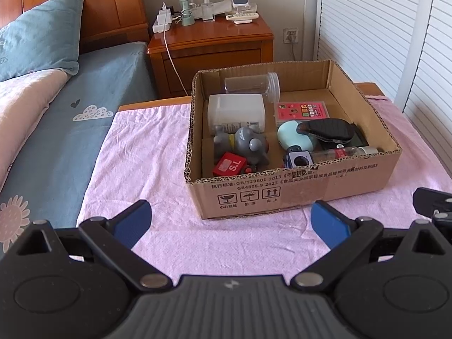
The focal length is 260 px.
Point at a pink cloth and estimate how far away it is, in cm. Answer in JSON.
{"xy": [141, 159], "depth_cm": 39.9}
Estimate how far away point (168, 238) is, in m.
0.30
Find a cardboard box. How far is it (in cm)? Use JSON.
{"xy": [278, 188], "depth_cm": 27.7}
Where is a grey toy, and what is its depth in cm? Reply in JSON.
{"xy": [247, 143], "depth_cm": 32.7}
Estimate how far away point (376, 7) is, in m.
0.71
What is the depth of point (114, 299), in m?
0.05
